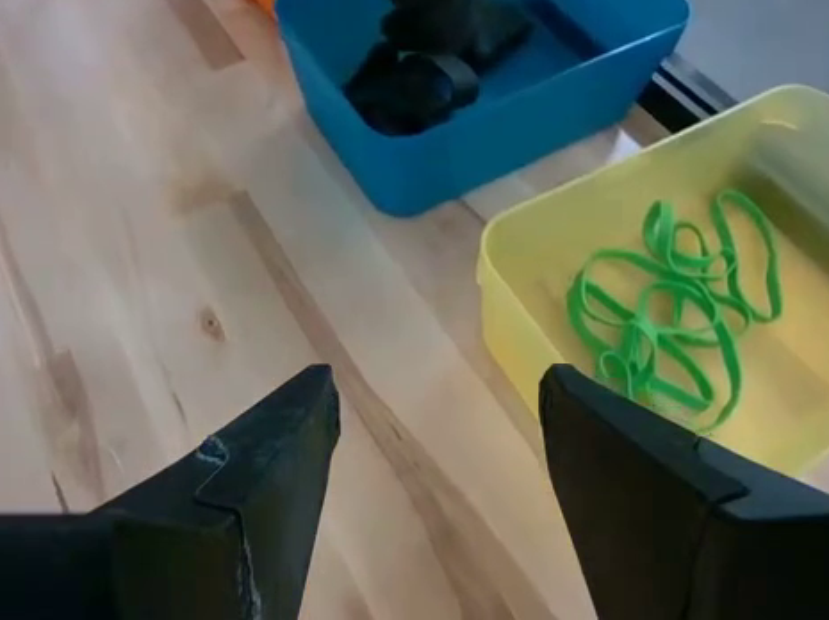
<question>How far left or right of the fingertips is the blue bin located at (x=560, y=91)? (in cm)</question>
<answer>Right: 6.8 cm.</answer>
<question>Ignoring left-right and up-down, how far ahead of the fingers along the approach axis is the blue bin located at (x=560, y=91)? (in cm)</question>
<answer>19.1 cm.</answer>
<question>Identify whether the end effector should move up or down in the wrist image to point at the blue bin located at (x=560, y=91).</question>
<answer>Up.</answer>
